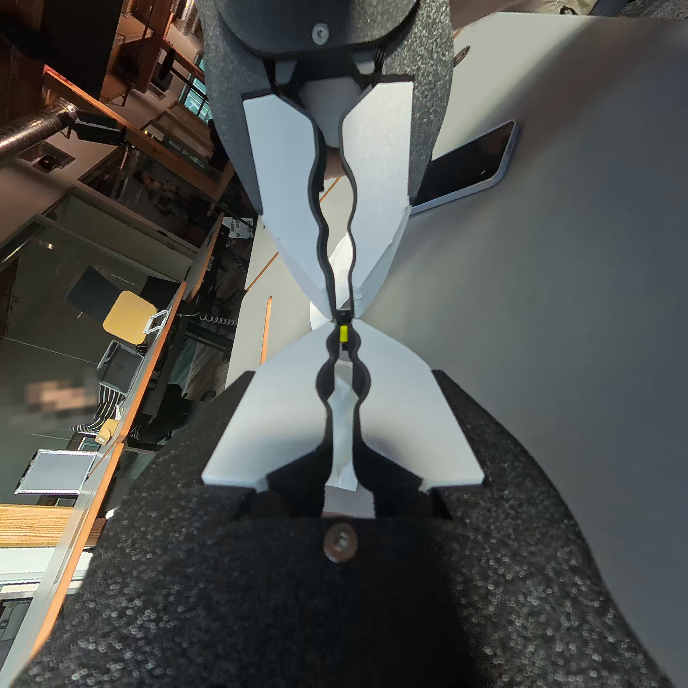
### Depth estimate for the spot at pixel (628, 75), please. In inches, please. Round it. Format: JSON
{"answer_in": 9}

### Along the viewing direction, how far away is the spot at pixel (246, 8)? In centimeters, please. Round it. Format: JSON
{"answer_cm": 10}

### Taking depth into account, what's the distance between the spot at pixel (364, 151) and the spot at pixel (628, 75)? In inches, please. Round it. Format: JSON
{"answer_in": 11}

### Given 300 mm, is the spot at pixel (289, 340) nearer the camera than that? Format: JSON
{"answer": false}

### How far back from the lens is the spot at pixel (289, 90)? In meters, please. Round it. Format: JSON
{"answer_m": 0.11}

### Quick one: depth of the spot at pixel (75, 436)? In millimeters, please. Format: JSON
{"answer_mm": 3048}

